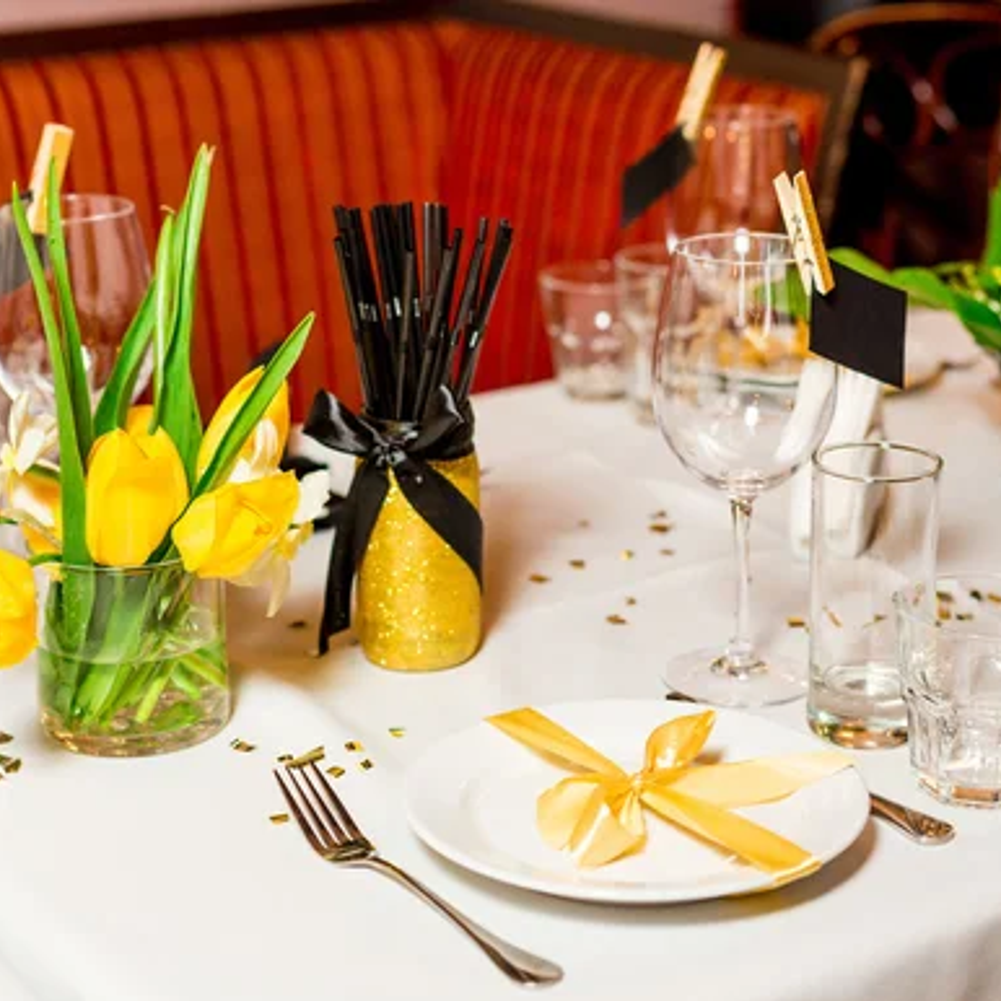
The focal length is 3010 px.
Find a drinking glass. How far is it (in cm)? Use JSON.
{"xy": [737, 418], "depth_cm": 140.7}
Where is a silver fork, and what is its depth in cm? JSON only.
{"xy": [364, 854], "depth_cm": 125.6}
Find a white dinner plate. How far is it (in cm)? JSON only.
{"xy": [672, 862], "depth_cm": 123.9}
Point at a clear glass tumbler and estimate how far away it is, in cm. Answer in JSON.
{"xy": [864, 584], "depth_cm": 137.0}
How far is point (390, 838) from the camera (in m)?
1.28
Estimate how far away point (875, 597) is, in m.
1.37
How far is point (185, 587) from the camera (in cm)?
134.2
